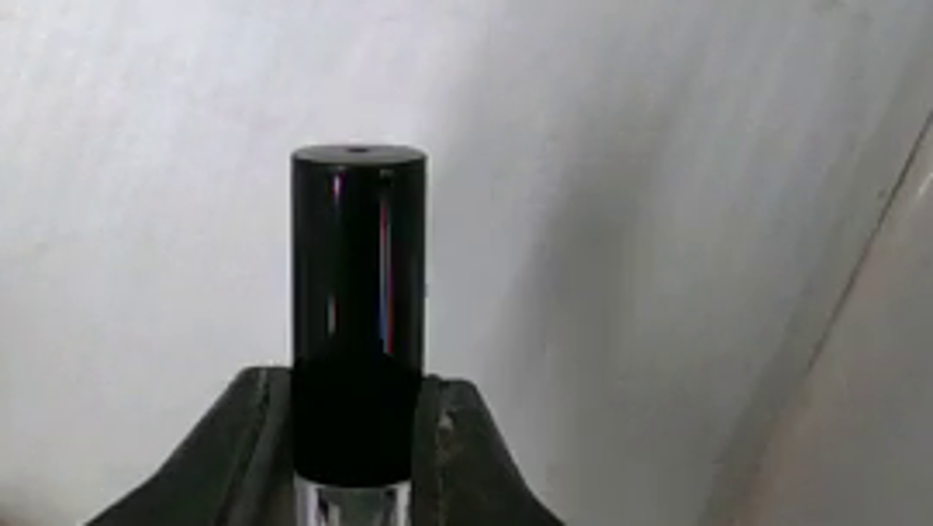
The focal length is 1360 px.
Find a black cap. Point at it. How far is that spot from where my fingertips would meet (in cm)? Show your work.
Where the fingertips would meet: at (360, 408), depth: about 14.9 cm
Black cap: at (354, 192), depth: about 13.3 cm
Forward = object depth - fingertip depth = 13.3 - 14.9 = -1.6 cm
Right of the fingertips: about 0.0 cm
Down from the fingertips: about -2.3 cm
Total distance = sqrt(forward^2 + right^2 + down^2) = sqrt((-1.6)^2 + 0.0^2 + (-2.3)^2) = 2.8 cm
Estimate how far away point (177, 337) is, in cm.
21.3
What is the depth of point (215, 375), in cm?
21.3
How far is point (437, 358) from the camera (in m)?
0.207
